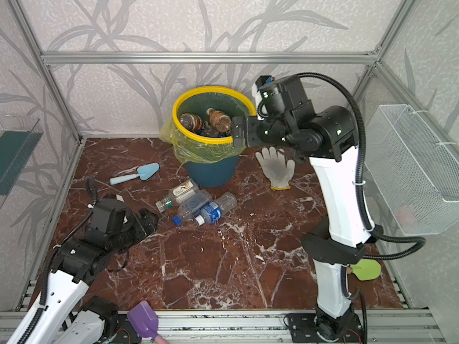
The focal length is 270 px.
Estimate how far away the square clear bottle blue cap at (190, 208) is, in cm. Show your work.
Actual size ≈ 16.5 cm
Edges: (173, 223), (207, 192)
Size in pixels = √((207 - 173)² + (223 - 192)²) = 46 px
Depth = focal length · actual size / size in pixels = 270 · 16.5 / 46 = 96.8 cm
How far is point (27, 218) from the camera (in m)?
0.924
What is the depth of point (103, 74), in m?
1.041
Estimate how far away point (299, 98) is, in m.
0.458
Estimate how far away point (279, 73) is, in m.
1.054
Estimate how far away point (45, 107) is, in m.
1.038
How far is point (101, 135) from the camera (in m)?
1.283
